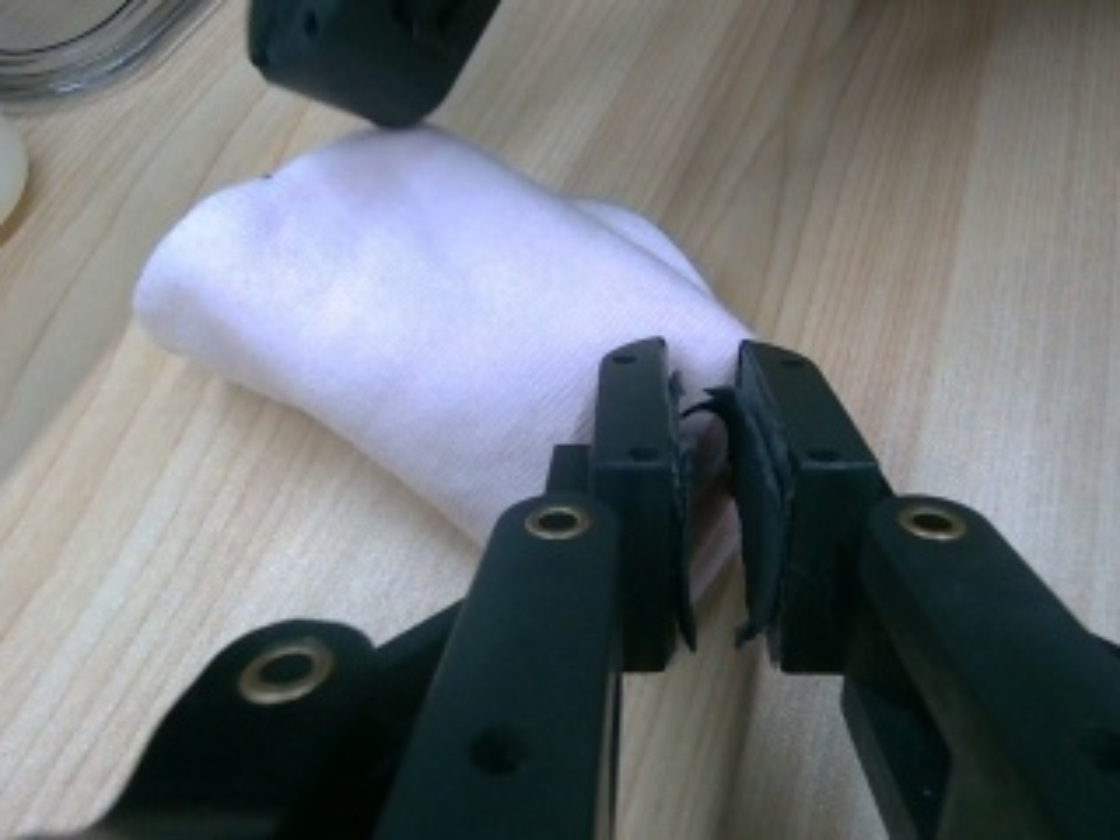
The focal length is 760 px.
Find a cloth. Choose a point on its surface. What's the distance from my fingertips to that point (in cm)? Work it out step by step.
Where the fingertips would meet: pixel (715, 433), depth ≈ 11.2 cm
Cloth: pixel (386, 285), depth ≈ 9.8 cm
Ahead = object depth − fingertip depth = 9.8 − 11.2 = -1.4 cm
Right of the fingertips ≈ -4.4 cm
Down from the fingertips ≈ -1.9 cm
Total distance = √(ahead² + right² + down²) = √((-1.4)² + (-4.4)² + (-1.9)²) = 5.0 cm
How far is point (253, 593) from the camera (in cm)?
11.6
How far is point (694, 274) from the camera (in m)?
0.11
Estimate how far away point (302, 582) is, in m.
0.12
